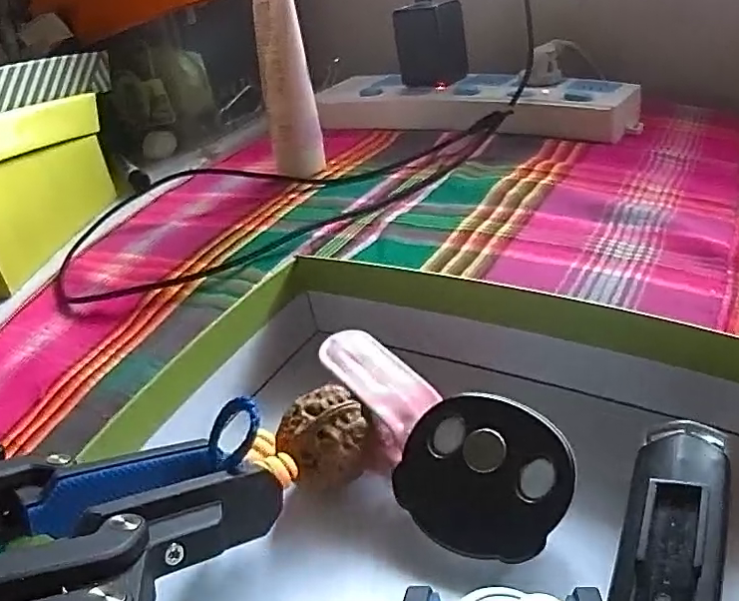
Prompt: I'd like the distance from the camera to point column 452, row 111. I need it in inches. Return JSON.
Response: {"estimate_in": 16.7}

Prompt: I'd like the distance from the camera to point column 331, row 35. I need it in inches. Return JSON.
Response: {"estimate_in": 24.4}

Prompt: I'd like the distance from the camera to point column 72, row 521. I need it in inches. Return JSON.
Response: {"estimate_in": 5.1}

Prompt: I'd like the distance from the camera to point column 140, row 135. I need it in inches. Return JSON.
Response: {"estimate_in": 22.2}

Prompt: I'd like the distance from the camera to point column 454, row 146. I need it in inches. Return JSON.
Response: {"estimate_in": 15.8}

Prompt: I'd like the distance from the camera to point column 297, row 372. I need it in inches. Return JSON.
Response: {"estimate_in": 8.8}

